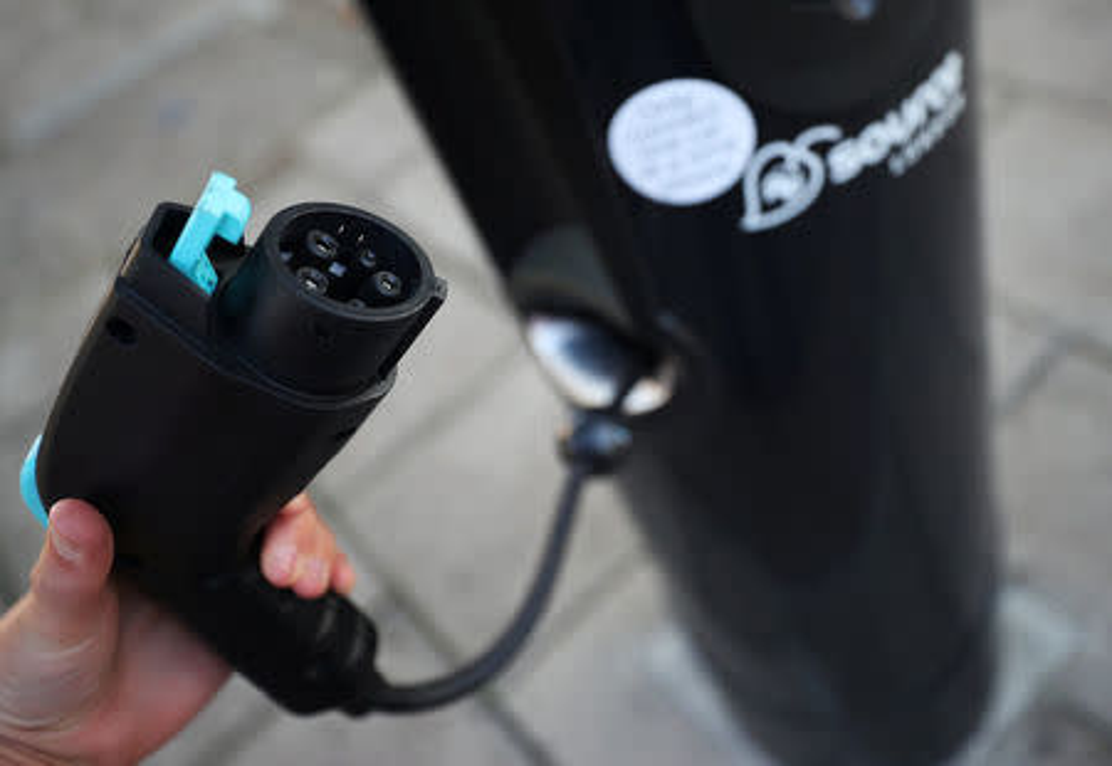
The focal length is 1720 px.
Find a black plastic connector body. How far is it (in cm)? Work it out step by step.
Location: (238, 426)
Opposite edges: (213, 643), (282, 213)
Apparent span = √((282 − 213)² + (643 − 213)²) = 436 px
Real span ≈ 13.0 cm
Depth = focal length × real span ÷ apparent span = 1720 × 13.0 ÷ 436 = 51.3 cm
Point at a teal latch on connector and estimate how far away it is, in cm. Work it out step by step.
Location: (208, 226)
Opposite edges: (189, 275), (233, 179)
Apparent span = √((233 − 189)² + (275 − 179)²) = 106 px
Real span ≈ 3.0 cm
Depth = focal length × real span ÷ apparent span = 1720 × 3.0 ÷ 106 = 48.7 cm
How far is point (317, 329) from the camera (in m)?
0.48
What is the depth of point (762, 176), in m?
0.63
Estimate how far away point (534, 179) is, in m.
0.75
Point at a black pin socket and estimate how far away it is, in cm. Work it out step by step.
Location: (327, 300)
Opposite edges: (221, 327), (431, 273)
Apparent span = √((431 − 221)² + (327 − 273)²) = 217 px
Real span ≈ 6.2 cm
Depth = focal length × real span ÷ apparent span = 1720 × 6.2 ÷ 217 = 49.1 cm
